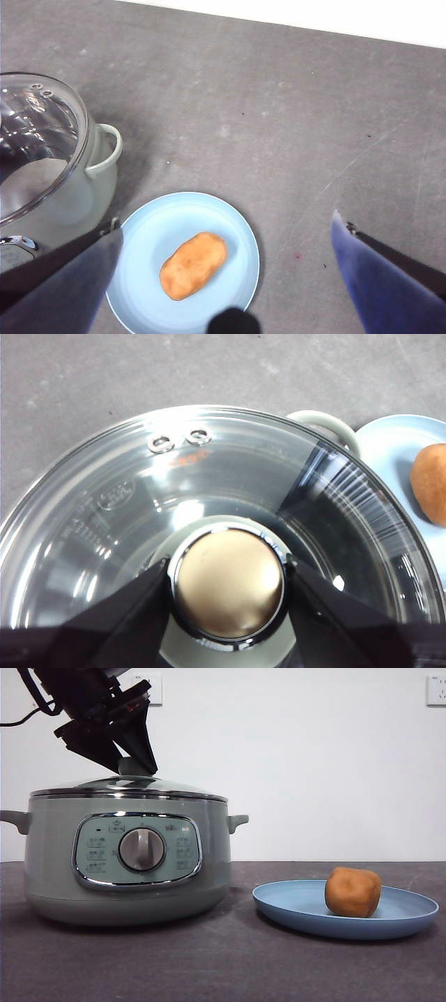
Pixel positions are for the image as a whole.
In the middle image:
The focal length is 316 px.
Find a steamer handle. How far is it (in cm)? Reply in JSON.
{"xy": [327, 425], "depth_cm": 22.9}
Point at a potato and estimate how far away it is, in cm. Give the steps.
Location: (430, 483)
Endpoints: (428, 446), (428, 517)
Size in the image = 517 - 446 = 71 px
Actual size ~ 7.5 cm
Depth = focal length * actual size / size in the image = 316 * 7.5 / 71 = 33.4 cm
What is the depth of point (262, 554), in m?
0.118
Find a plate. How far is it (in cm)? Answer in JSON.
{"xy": [390, 452], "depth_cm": 36.4}
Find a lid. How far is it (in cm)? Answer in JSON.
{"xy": [125, 508], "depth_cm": 20.9}
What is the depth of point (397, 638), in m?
0.067
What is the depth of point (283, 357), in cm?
41.4
